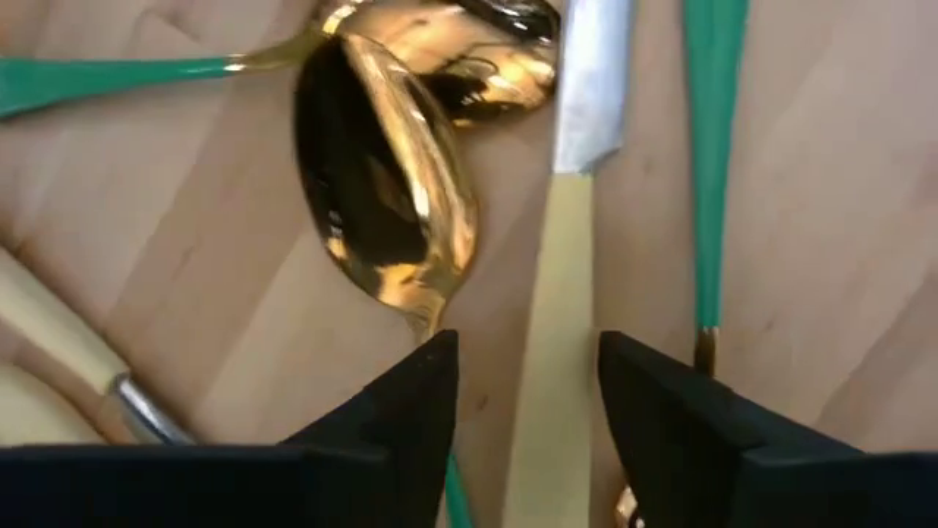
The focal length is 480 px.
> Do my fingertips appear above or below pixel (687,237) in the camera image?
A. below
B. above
A.
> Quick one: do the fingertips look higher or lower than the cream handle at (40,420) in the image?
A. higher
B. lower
A.
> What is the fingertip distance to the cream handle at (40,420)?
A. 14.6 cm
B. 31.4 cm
A.
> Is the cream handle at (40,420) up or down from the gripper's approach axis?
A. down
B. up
A.
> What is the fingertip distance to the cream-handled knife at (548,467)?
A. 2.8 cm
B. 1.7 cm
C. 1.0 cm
A.
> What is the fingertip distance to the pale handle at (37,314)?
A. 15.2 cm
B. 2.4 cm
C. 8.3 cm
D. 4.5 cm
A.
